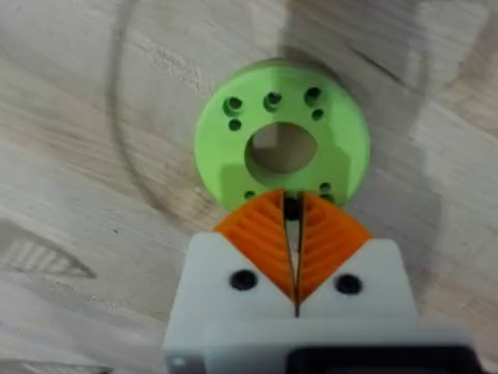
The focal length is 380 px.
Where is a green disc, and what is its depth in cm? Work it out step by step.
Position in the image: (278, 92)
Edge pixels: (195, 138), (366, 129)
Apparent size = √((366 − 195)² + (138 − 129)²) = 171 px
Actual size ≈ 8.3 cm
Distance = focal length × actual size / apparent size = 380 × 8.3 / 171 = 18.4 cm
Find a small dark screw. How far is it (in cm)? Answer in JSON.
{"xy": [244, 278], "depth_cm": 13.9}
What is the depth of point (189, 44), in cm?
18.4
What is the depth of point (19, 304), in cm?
27.1
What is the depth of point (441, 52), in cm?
18.4
